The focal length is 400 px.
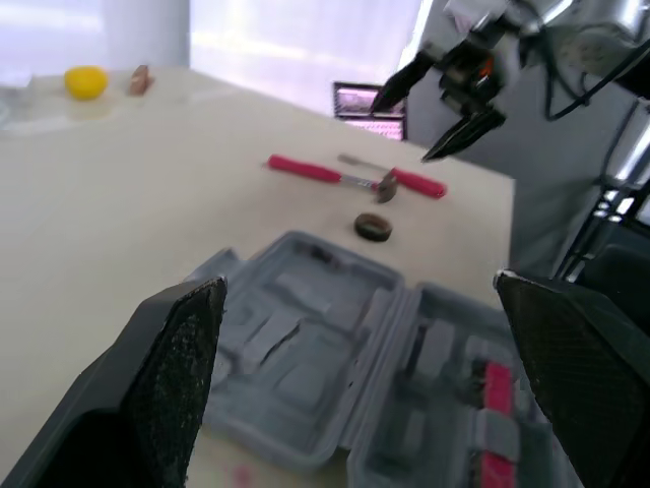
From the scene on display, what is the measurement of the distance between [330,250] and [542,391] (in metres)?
0.287

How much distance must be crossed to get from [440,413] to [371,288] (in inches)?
4.63

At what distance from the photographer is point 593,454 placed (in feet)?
0.222

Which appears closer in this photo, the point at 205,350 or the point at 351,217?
the point at 205,350

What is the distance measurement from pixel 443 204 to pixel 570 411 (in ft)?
1.612

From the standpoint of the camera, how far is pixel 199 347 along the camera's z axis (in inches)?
3.24

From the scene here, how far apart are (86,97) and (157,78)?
0.681ft

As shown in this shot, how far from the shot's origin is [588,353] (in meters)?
0.068

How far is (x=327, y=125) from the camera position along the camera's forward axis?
2.450 feet

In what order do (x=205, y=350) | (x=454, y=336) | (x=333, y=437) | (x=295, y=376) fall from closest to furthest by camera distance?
(x=205, y=350) → (x=333, y=437) → (x=295, y=376) → (x=454, y=336)

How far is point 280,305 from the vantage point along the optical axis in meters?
0.292

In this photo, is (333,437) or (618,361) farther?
(333,437)

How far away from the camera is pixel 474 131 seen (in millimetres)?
347

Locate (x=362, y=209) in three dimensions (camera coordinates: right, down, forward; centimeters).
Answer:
(3.9, -4.3, 47.8)

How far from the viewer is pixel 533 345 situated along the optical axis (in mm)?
87

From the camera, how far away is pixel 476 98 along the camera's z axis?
34.2cm

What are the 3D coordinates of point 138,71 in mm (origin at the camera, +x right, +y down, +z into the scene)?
(-346, -316, 713)

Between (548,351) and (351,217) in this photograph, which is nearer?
(548,351)

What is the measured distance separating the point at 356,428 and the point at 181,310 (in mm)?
171

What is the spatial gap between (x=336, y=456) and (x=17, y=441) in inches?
6.10

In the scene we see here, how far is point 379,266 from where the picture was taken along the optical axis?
354 mm

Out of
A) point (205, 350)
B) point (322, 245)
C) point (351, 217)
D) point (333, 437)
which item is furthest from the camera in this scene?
point (351, 217)

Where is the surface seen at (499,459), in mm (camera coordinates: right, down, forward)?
(95, 119, 222)
